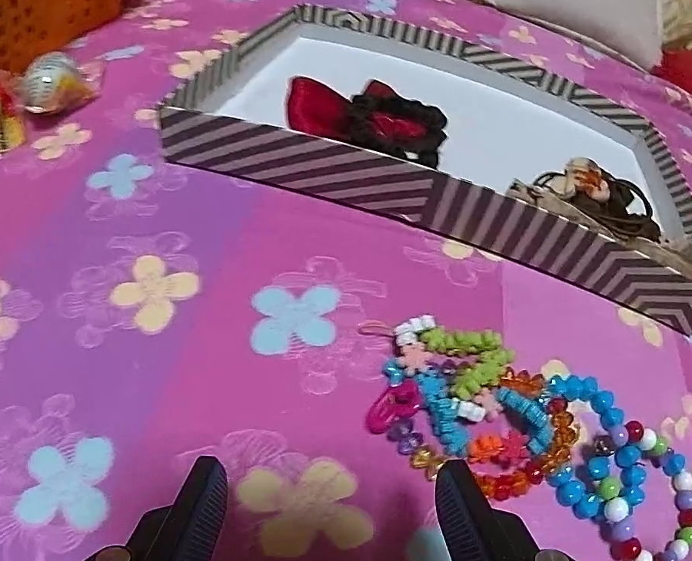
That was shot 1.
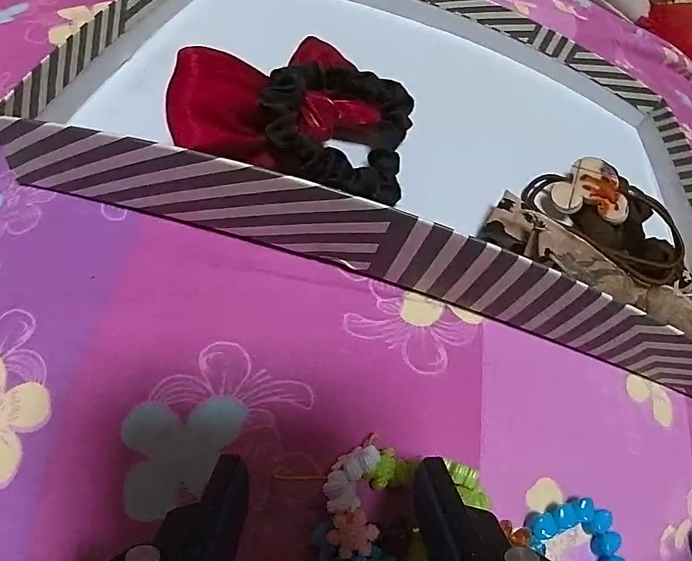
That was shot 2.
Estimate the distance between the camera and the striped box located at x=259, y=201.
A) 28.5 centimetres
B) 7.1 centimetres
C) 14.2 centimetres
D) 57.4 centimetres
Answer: C) 14.2 centimetres
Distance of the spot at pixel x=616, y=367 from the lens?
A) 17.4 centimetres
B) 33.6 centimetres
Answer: A) 17.4 centimetres
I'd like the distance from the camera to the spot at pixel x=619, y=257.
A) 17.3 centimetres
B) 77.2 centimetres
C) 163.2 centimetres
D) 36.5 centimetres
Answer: A) 17.3 centimetres
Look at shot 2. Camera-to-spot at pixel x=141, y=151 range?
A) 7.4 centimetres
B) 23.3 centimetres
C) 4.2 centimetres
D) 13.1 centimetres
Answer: D) 13.1 centimetres
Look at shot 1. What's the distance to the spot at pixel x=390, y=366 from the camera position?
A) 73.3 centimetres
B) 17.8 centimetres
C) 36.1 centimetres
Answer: B) 17.8 centimetres
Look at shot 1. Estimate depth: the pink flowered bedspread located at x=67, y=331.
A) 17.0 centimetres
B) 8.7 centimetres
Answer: A) 17.0 centimetres
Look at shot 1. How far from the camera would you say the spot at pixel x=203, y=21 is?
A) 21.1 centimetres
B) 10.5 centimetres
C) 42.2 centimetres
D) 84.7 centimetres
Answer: C) 42.2 centimetres
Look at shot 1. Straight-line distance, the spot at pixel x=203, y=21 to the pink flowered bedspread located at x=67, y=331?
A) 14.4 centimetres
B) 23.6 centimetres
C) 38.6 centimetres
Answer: C) 38.6 centimetres
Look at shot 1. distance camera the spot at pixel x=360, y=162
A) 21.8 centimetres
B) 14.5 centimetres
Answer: A) 21.8 centimetres
